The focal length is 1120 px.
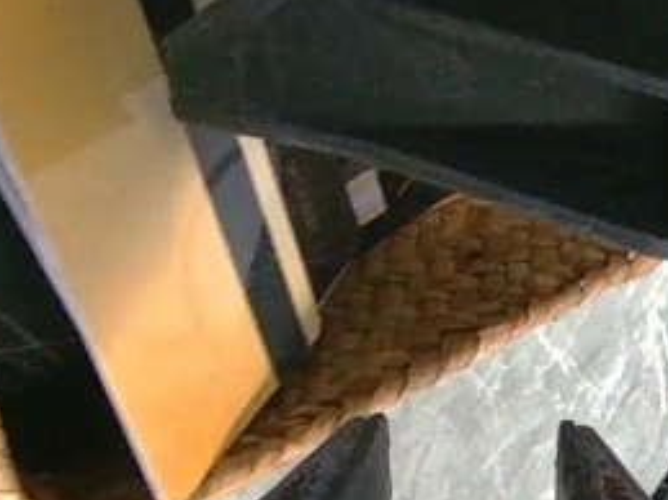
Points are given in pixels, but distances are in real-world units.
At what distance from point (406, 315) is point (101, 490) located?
69mm

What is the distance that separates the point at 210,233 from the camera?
190 mm

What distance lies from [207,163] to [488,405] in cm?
15.0

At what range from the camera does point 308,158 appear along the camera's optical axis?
0.703 ft

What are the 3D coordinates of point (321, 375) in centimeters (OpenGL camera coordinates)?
(-0.2, -2.3, -20.9)

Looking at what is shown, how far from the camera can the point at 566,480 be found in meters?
0.12

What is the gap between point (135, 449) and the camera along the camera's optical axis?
7.31 inches

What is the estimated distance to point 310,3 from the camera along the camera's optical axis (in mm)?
150

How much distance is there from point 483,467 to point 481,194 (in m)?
0.18

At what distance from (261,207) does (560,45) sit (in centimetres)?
7.6

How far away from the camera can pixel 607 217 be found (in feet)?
0.48

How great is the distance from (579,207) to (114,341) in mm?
73

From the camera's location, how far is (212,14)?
0.15m

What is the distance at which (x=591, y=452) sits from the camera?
0.404 feet

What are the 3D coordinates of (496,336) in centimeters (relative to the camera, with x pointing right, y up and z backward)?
(3.2, -1.7, -21.3)

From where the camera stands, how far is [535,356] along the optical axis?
1.041 ft

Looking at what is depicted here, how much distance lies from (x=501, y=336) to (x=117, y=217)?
0.257 feet

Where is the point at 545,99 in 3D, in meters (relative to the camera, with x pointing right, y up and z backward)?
(0.029, 0.020, -0.149)
